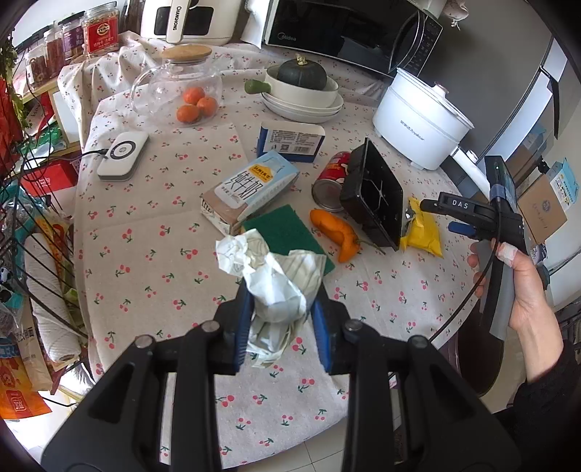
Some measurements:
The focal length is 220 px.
<question>Compute the depth of the paper wad at [276, 287] in camera coordinates.</question>
<answer>roughly 10 cm</answer>
<question>What's the depth of pixel [250, 264] in this frame?</question>
<answer>roughly 11 cm</answer>
<question>What distance is the tabletop at [153, 224] from the camera at?</question>
<answer>roughly 22 cm</answer>
